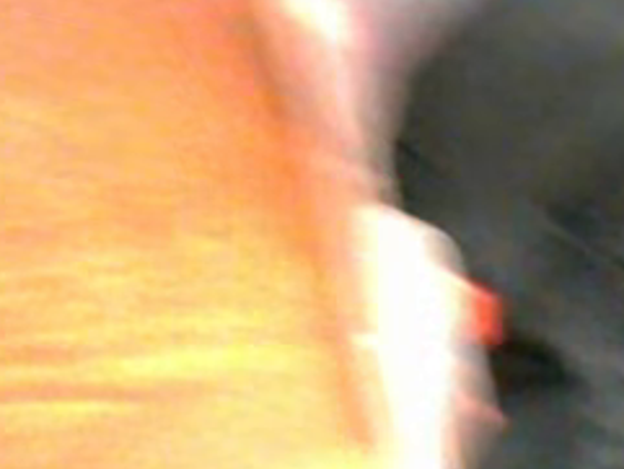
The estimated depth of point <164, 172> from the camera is 0.386 meters.
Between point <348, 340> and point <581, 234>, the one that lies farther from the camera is point <348, 340>.
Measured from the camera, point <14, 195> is 0.388 meters away.
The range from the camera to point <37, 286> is 0.378 meters.
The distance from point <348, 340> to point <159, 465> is 0.091 meters.
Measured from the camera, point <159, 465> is 0.356 meters away.
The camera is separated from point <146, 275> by 0.375 meters.
